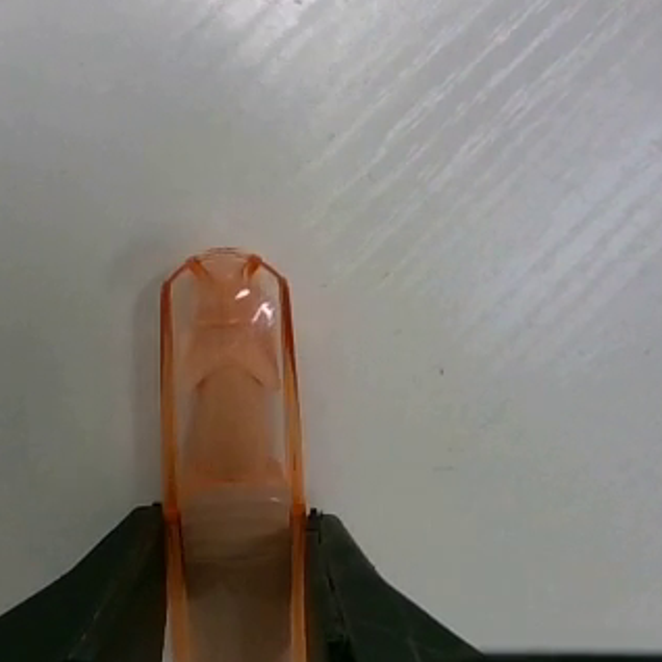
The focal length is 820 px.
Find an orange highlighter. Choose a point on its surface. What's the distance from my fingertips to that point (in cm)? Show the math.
Where the fingertips would meet: pixel (231, 531), depth ≈ 14.9 cm
Orange highlighter: pixel (232, 409), depth ≈ 13.0 cm
Forward = object depth - fingertip depth = 13.0 - 14.9 = -1.9 cm
Right of the fingertips ≈ 0.1 cm
Down from the fingertips ≈ -2.2 cm
Total distance = √(forward² + right² + down²) = √((-1.9)² + 0.1² + (-2.2)²) = 2.9 cm
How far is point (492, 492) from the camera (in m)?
0.162
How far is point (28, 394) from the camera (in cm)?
14.4
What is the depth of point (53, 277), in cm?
13.7
